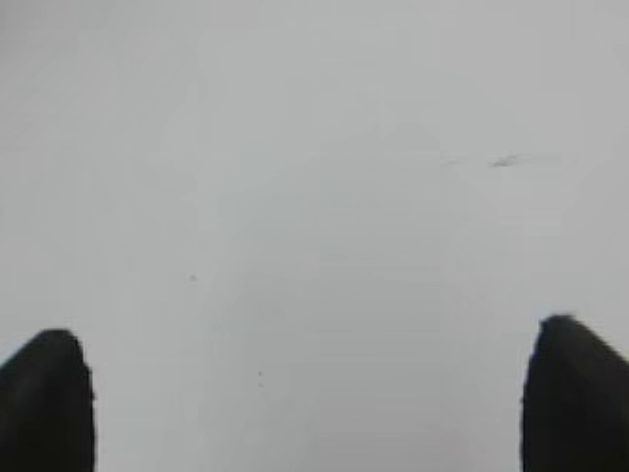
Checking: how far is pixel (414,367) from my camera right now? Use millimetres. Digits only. 367
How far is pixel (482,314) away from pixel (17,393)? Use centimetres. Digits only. 29.9
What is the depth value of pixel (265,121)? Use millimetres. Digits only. 424
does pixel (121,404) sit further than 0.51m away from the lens No.
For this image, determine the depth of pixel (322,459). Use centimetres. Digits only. 34.7
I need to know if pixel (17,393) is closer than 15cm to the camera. Yes.
